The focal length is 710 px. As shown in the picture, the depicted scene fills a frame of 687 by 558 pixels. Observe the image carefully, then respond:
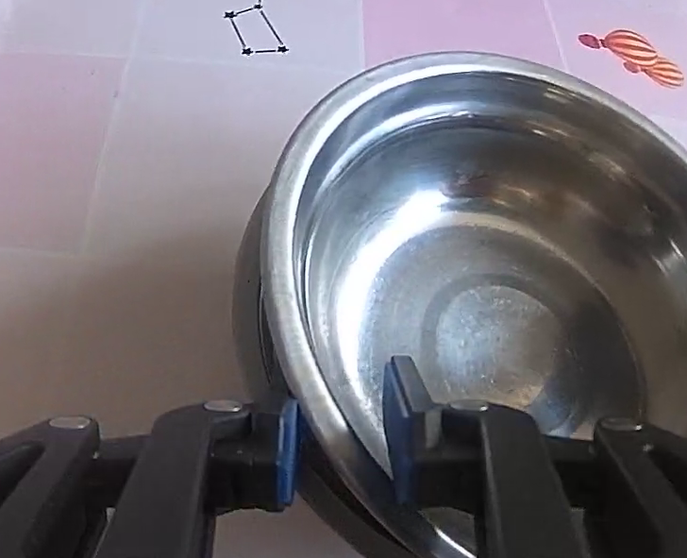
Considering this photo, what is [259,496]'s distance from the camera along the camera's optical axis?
0.323ft

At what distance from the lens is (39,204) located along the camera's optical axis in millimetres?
243

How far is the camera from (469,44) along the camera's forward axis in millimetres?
321

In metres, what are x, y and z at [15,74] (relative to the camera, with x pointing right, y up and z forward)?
(-0.141, 0.085, 0.269)

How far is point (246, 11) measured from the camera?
31.1cm

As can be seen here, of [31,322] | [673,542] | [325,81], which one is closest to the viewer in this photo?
[673,542]

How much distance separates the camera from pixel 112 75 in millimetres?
278

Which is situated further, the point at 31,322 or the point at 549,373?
the point at 31,322

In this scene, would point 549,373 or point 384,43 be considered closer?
point 549,373

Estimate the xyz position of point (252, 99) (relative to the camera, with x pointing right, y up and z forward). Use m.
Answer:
(-0.038, 0.074, 0.283)

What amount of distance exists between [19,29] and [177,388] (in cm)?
18.5

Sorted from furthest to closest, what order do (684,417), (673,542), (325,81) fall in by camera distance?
(325,81), (684,417), (673,542)

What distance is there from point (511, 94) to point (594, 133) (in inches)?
1.15

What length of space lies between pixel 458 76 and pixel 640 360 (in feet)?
0.33

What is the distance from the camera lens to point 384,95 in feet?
0.58

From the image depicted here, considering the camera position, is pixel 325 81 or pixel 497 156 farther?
pixel 325 81

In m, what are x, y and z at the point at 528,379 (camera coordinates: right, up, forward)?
(0.052, -0.029, 0.193)

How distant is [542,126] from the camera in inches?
7.94

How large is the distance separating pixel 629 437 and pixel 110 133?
0.761 ft

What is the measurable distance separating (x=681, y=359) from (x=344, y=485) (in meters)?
0.12

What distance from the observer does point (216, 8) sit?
30.9cm

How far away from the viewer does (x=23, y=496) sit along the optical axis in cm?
7.3

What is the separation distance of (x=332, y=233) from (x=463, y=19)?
0.658ft
